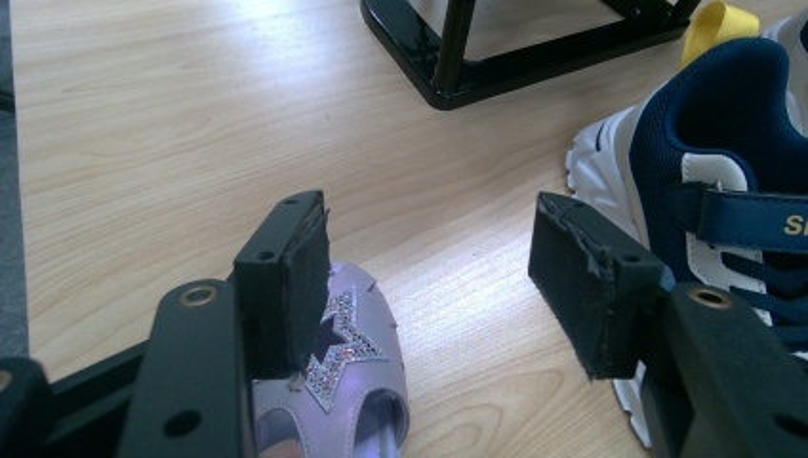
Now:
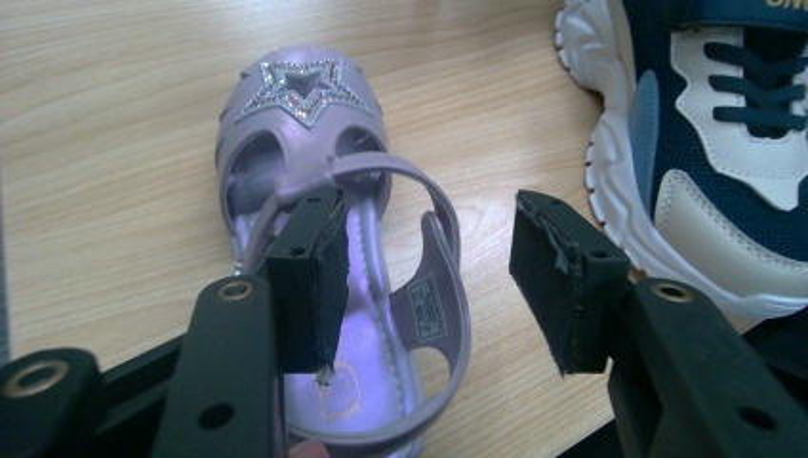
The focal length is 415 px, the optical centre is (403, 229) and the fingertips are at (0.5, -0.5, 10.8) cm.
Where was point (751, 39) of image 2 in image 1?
[771, 255]
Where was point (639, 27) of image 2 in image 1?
[651, 214]
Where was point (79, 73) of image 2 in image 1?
[105, 282]
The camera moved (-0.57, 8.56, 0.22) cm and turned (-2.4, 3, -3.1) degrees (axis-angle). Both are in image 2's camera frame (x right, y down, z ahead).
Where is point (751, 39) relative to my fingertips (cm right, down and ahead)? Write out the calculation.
Same point in image 1: (771, 255)
Lens distortion: small
With the camera's turn undone = (771, 255) rotated by (2.4, -3, 3.1) degrees = (732, 255)
Disparity in y = 255 − 39 = 216 px
Pixels from centre = 255 − 229 = 26 px
Depth = (focal length × move down − pixels from centre × move ahead) ÷ disparity = (415 × 8.56 − 26 × 0.22) ÷ 216 = (3552.4 − 5.72) ÷ 216 = 3546.68 ÷ 216 = 16.4 cm
Right of the camera ≈ 13.9 cm
Down from the camera ≈ -7.6 cm
Offset = (right, down, depth) − fingertips = (13.9, -7.6, 16.4) − (0.5, -0.5, 10.8) = (13.4, -7.1, 5.6) cm
If I closed now, would that point be between the fingertips? no
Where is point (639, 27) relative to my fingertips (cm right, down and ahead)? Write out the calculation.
Same point in image 1: (651, 214)
Lens distortion: small
With the camera's turn undone = (651, 214) rotated by (2.4, -3, 3.1) degrees = (624, 210)
Disparity in y = 210 − 27 = 183 px
Pixels from centre = 210 − 229 = -19 px
Depth = (focal length × move down − pixels from centre × move ahead) ÷ disparity = (415 × 8.56 − (-19) × 0.22) ÷ 183 = (3552.4 − (-4.18)) ÷ 183 = 3556.58 ÷ 183 = 19.4 cm
Right of the camera = (x − centre x) × depth ÷ focal length = (639 − 403) × 19.4 ÷ 415 = 11.0 cm
Down from the camera = (y − centre y) × depth ÷ focal length = (27 − 229) × 19.4 ÷ 415 = -9.4 cm
Offset = (right, down, depth) − fingertips = (11.0, -9.4, 19.4) − (0.5, -0.5, 10.8) = (10.5, -8.9, 8.6) cm
If I closed now, would that point be between the fingertips? no
